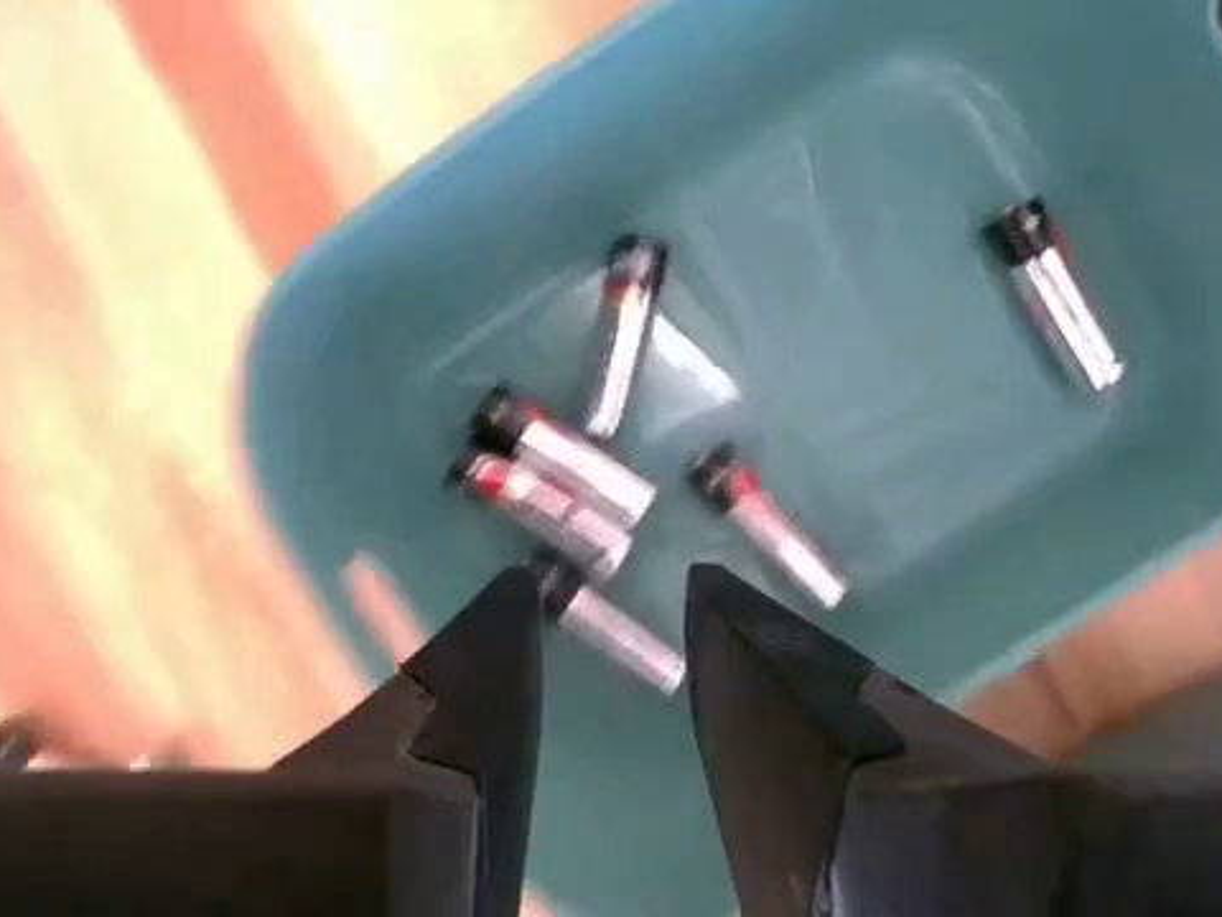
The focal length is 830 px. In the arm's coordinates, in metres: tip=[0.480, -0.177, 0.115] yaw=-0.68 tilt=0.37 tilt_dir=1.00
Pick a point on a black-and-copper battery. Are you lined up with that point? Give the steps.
Black-and-copper battery: at (512, 487)
Spot straight below the gripper: (587, 546)
Gap right in the image: about -0.019 m
Gap up in the image: about 0.016 m
Image right, in the arm's axes = (cos(yaw), sin(yaw)) = (cos(-0.68), sin(-0.68)) = (0.778, -0.629)
Image up, in the arm's axes = (-sin(yaw), cos(yaw)) = (0.629, 0.778)
Move = gap right * image right + gap up * image up = -0.019 * (0.778, -0.629) + 0.016 * (0.629, 0.778) = (-0.005, 0.024) m
New position = tip + move = (0.480, -0.177) + (-0.005, 0.024) = (0.475, -0.153) m
Length of the move = sqrt((-0.005)^2 + 0.024^2) = 0.025 m
Lined up (within 0.02 m)? 0.025 >= 0.02, so no
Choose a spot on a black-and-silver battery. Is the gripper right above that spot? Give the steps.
Black-and-silver battery: at (724, 480)
Spot straight below the gripper: (587, 546)
Gap right in the image: about 0.035 m
Gap up in the image: about 0.018 m
Image right, in the arm's axes = (cos(yaw), sin(yaw)) = (cos(-0.68), sin(-0.68)) = (0.778, -0.629)
Image up, in the arm's axes = (-sin(yaw), cos(yaw)) = (0.629, 0.778)
Move = gap right * image right + gap up * image up = 0.035 * (0.778, -0.629) + 0.018 * (0.629, 0.778) = (0.039, -0.008) m
New position = tip + move = (0.480, -0.177) + (0.039, -0.008) = (0.519, -0.185) m
Length of the move = sqrt(0.039^2 + (-0.008)^2) = 0.040 m
Lined up (within 0.02 m)? 0.040 >= 0.02, so no
